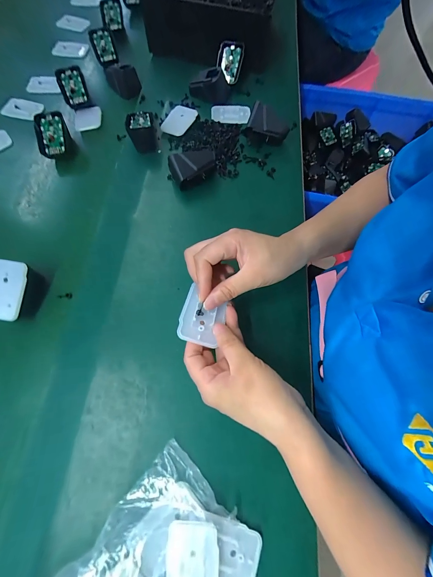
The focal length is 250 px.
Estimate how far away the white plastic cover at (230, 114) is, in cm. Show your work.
Edges: (211, 114), (250, 115)
Real size ≈ 7.2 cm
Size in pixels = √((250 − 211)² + (115 − 114)²) = 39 px
Distance from the camera = focal length × real size / size in pixels = 250 × 7.2 / 39 = 46.2 cm
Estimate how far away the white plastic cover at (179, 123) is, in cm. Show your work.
Edges: (188, 107), (168, 134)
Real size ≈ 5.9 cm
Size in pixels = √((188 − 168)² + (134 − 107)²) = 34 px
Distance from the camera = focal length × real size / size in pixels = 250 × 5.9 / 34 = 43.4 cm
